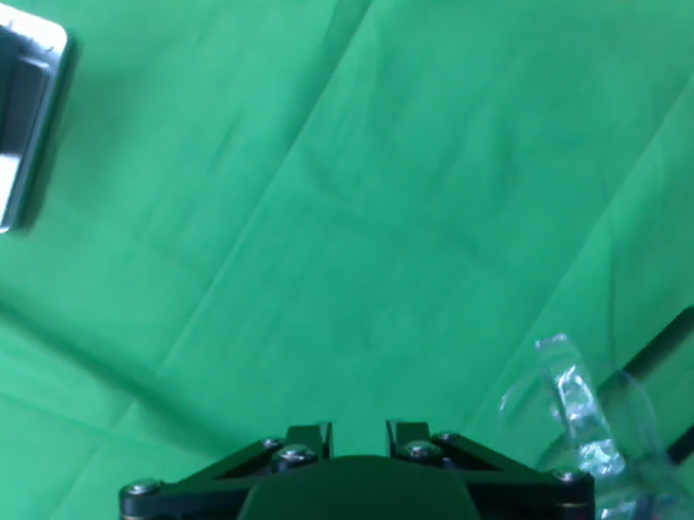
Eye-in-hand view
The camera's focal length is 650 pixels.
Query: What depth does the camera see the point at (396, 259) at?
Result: 38.9 centimeters
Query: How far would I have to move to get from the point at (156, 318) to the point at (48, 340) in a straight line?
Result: 6.7 centimeters
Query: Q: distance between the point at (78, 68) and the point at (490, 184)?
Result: 24.8 centimeters
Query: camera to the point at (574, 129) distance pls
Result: 37.1 centimeters
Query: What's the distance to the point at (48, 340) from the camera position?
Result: 40.6 centimeters
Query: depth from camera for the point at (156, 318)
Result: 40.3 centimeters
